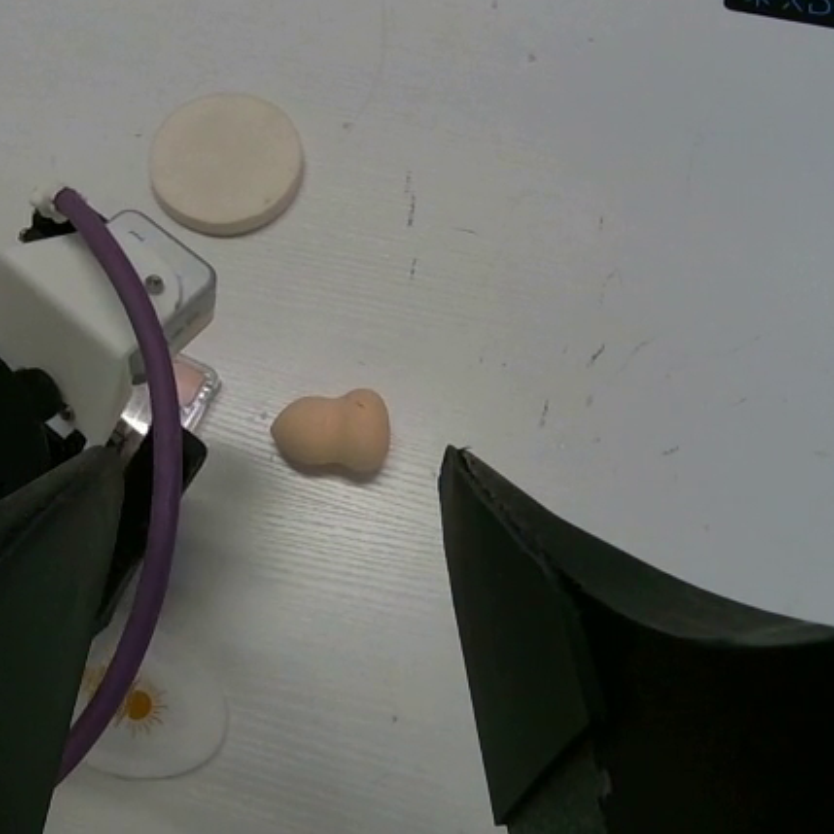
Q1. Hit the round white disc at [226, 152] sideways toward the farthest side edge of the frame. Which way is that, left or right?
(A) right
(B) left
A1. A

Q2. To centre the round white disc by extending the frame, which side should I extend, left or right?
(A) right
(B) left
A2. B

